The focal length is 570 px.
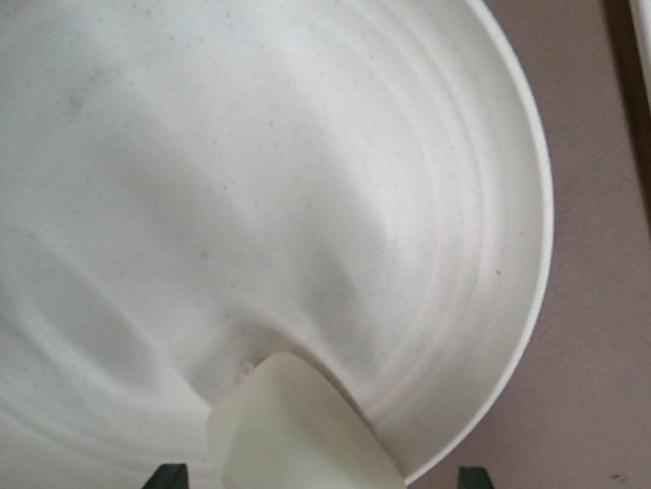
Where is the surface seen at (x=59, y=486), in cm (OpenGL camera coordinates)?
(-8.6, -7.9, -18.3)

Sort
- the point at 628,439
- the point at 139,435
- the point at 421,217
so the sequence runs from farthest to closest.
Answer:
the point at 628,439
the point at 139,435
the point at 421,217

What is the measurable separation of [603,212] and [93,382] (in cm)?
17.8

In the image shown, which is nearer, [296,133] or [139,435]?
[296,133]

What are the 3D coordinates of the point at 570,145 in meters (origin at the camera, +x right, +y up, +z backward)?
(0.076, 0.031, -0.175)

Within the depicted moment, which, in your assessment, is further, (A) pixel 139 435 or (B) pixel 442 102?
(A) pixel 139 435

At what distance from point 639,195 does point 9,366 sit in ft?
0.70

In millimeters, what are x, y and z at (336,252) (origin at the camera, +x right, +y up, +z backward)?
(4, -3, -182)

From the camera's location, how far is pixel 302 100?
165 millimetres

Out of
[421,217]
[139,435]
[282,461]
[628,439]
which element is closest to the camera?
[282,461]

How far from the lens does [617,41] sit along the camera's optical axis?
165 mm

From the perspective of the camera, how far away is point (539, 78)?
0.17m

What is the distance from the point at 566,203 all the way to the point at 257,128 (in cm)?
10.0

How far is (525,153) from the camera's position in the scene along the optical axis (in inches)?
6.12

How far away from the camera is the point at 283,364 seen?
0.18m

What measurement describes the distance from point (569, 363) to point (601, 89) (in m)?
0.10

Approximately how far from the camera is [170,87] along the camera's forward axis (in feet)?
0.53

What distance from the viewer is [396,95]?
0.544 feet

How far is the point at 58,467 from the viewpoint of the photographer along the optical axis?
0.614 ft

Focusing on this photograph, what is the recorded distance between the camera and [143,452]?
0.650ft

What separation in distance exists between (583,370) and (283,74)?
0.15 metres
